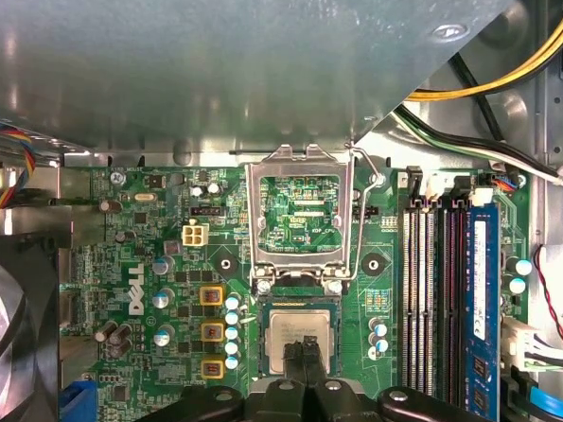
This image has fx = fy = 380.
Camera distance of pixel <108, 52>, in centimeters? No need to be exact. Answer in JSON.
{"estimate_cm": 7}
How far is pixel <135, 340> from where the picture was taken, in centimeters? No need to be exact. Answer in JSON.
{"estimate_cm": 19}
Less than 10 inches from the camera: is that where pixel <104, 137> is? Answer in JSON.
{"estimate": true}
